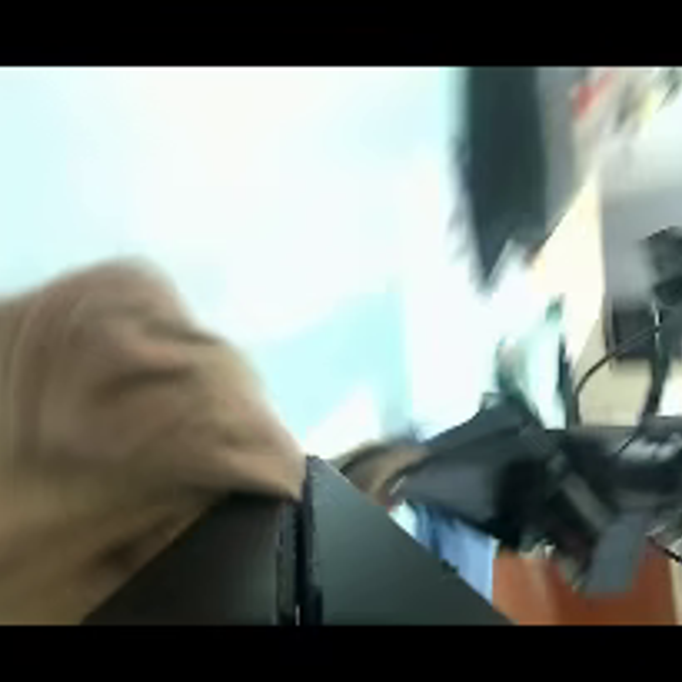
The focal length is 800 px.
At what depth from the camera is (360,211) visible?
2.536ft

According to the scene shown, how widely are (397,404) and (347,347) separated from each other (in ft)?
0.426

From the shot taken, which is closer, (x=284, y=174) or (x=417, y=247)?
(x=284, y=174)

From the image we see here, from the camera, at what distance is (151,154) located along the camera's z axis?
1.520 feet

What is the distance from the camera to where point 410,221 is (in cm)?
90.7

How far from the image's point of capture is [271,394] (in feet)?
1.965

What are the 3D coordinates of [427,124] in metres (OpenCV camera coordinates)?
(0.104, -0.262, 0.979)

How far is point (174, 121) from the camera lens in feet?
1.584

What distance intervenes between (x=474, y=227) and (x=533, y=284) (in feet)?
1.232

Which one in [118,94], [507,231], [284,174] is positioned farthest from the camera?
[507,231]

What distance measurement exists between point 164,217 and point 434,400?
1.741 feet

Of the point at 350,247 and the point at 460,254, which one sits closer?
the point at 350,247

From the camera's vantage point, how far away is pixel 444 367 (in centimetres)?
98.8

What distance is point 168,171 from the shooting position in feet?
1.575

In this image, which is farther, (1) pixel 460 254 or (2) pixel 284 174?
(1) pixel 460 254

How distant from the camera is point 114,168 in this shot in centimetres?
43.3

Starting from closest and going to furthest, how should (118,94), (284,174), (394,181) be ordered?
(118,94) → (284,174) → (394,181)

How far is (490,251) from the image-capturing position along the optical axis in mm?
1172

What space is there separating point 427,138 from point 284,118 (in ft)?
1.275

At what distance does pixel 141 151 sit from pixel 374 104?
1.350ft

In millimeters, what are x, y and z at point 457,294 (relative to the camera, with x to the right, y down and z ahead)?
(153, -61, 1062)

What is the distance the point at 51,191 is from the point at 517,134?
882mm

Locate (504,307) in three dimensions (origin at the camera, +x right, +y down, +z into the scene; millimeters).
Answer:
(260, -53, 1291)
